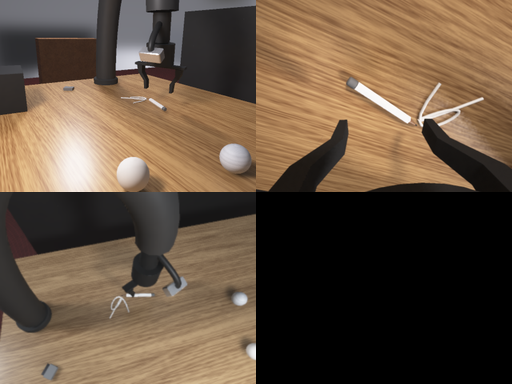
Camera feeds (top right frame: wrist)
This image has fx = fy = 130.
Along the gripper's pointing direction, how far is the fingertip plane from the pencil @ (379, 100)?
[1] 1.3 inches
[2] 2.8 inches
1
